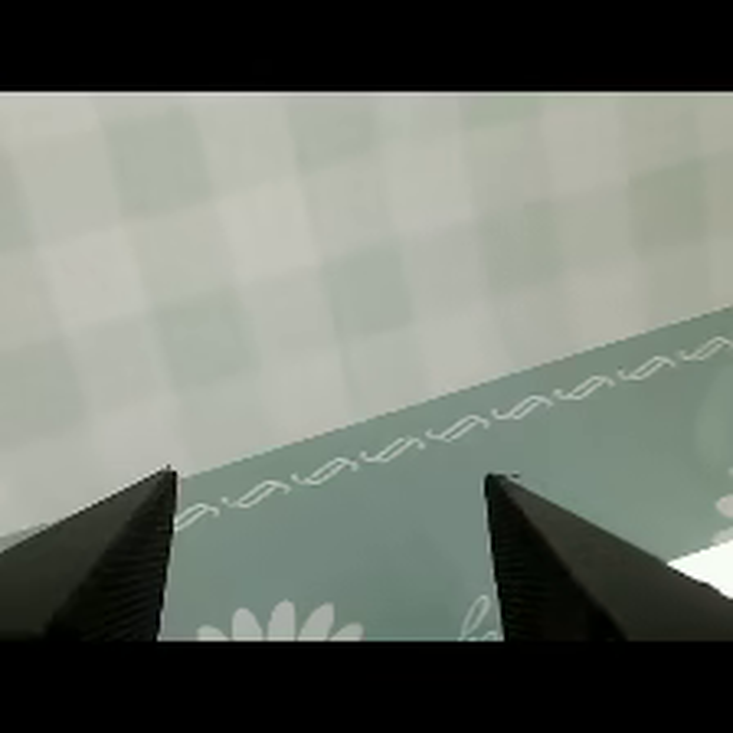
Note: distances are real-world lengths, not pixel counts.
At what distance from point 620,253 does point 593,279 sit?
0.059 ft

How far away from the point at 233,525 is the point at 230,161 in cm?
16.8

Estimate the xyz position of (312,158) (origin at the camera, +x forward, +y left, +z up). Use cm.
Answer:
(34.6, 1.3, 9.7)

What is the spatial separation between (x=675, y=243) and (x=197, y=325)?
238mm

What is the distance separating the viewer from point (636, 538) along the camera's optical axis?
0.424 meters

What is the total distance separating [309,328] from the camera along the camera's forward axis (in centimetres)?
36.4

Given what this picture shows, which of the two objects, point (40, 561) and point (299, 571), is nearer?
point (40, 561)

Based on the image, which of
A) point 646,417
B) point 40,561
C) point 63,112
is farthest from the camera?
point 646,417

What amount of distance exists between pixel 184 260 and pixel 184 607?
165mm

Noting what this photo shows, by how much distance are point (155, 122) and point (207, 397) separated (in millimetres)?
121

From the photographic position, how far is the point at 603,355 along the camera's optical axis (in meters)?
0.397

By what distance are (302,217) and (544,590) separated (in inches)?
10.94

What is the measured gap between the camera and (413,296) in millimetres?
370

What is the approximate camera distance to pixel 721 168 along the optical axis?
1.265 feet

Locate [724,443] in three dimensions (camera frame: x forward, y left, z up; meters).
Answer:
(0.424, -0.207, -0.035)

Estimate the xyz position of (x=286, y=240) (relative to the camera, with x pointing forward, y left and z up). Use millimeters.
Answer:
(352, 25, 62)

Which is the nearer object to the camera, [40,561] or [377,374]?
[40,561]

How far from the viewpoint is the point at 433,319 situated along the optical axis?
1.230ft

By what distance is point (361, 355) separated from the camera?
371mm

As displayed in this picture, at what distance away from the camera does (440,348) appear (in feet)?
1.242

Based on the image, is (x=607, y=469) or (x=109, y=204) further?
(x=607, y=469)

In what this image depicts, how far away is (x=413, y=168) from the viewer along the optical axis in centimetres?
35.6

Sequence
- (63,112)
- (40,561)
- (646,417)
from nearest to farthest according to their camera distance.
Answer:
(40,561) < (63,112) < (646,417)
